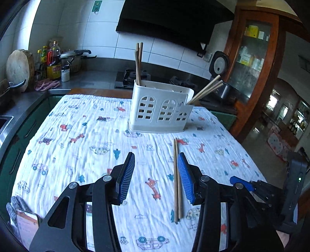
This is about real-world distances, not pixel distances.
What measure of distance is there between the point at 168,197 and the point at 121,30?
3.681ft

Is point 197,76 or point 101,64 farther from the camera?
point 197,76

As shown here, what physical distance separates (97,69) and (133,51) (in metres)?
0.37

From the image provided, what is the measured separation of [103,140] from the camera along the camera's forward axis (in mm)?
295

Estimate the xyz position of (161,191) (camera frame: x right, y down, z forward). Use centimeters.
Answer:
(1.0, 13.8, 22.1)

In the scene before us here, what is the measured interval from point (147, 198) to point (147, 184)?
0.03 m

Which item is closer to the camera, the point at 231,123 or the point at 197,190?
the point at 197,190

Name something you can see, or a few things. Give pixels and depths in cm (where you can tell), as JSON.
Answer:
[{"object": "round chopping board", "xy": [17, 67]}, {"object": "white utensil holder", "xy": [158, 110], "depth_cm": 33.6}]

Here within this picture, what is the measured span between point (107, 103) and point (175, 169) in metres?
0.37

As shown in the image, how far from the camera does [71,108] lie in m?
0.36

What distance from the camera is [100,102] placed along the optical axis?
0.45 metres

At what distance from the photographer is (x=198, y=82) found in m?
1.27

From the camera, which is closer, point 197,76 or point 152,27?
point 152,27

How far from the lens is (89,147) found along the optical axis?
0.858 ft

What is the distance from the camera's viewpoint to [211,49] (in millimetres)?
1053

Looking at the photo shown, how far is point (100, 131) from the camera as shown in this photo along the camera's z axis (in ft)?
1.05

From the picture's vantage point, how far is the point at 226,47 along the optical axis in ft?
3.39

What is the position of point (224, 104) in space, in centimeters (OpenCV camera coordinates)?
(64.2, -20.3, 99.3)
